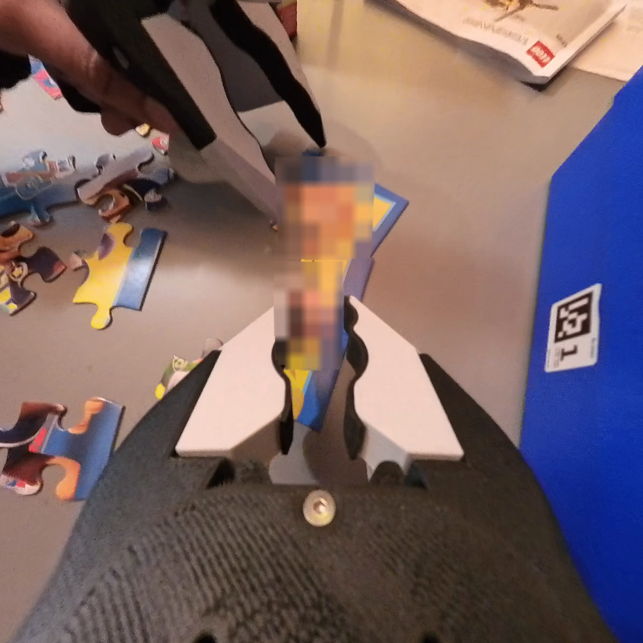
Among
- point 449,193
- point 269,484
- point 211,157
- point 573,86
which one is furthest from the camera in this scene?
point 573,86

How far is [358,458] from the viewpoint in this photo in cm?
14.7

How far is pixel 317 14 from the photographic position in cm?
25.5

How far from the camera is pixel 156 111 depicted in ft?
0.45

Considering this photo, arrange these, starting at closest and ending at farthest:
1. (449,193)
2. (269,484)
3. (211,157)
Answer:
(269,484)
(211,157)
(449,193)

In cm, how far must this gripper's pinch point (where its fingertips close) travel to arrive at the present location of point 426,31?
28.5

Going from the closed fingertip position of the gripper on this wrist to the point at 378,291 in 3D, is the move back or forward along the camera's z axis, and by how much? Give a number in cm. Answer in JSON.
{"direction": "forward", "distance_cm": 2.2}

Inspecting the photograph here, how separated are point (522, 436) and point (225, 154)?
0.21 metres

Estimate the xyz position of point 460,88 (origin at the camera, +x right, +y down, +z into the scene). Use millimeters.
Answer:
(117, -195, 226)

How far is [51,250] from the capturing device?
0.18 metres

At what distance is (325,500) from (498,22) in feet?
1.25

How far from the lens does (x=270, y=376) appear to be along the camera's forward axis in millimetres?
84

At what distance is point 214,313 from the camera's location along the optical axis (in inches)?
6.73

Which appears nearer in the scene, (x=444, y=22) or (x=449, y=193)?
(x=449, y=193)

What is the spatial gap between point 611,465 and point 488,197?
0.17 metres

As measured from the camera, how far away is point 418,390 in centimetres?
7.9

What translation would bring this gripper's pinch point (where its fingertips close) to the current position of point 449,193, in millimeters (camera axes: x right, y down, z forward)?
(93, -79, 44)

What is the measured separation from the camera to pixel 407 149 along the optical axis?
20.8cm

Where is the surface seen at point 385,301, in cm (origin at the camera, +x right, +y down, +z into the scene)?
(4.1, -1.3, 17.3)

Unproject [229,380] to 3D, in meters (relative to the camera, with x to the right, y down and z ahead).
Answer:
(-0.028, 0.018, 0.082)

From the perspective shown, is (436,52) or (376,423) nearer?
(376,423)

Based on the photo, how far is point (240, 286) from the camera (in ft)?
0.58

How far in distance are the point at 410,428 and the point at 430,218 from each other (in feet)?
0.55

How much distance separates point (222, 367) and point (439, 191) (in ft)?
0.64

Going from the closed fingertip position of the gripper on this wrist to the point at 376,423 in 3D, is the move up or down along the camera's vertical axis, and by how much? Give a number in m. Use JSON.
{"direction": "down", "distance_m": 0.041}

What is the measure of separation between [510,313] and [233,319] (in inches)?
6.88

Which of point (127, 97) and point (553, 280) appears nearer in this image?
point (127, 97)
